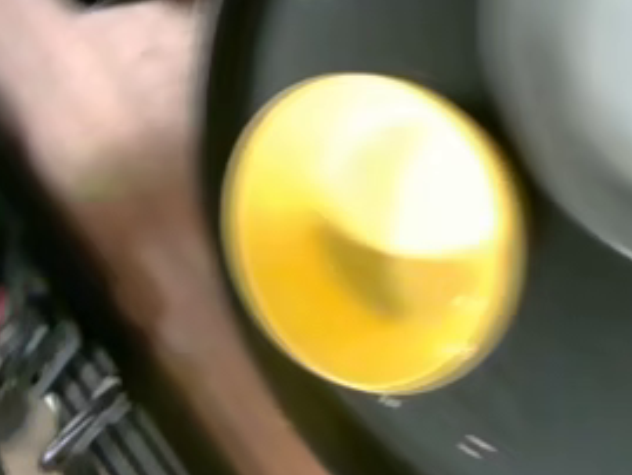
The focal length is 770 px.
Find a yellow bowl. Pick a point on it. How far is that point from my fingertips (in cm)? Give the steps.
Where the fingertips would meet: pixel (358, 451), depth ~ 9.5 cm
Yellow bowl: pixel (370, 196), depth ~ 33.3 cm
Ahead = object depth - fingertip depth = 33.3 - 9.5 = 23.8 cm
Right of the fingertips ~ 0.5 cm
Down from the fingertips ~ -2.4 cm
Total distance = sqrt(ahead**2 + right**2 + down**2) = sqrt(23.8**2 + 0.5**2 + (-2.4)**2) = 23.9 cm
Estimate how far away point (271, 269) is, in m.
0.323
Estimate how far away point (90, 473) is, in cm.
43.9
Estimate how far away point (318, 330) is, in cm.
31.5
